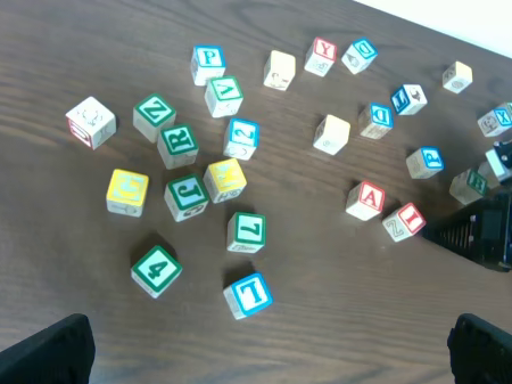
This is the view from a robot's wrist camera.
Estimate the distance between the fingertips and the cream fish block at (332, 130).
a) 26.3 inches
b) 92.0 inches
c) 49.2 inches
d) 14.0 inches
d) 14.0 inches

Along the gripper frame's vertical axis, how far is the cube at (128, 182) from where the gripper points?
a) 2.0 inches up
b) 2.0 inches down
b) 2.0 inches down

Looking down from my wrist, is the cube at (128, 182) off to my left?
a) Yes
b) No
a) Yes

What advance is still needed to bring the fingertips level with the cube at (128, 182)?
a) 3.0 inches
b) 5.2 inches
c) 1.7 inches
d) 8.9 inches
d) 8.9 inches

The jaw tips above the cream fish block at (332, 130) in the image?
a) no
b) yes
a) no

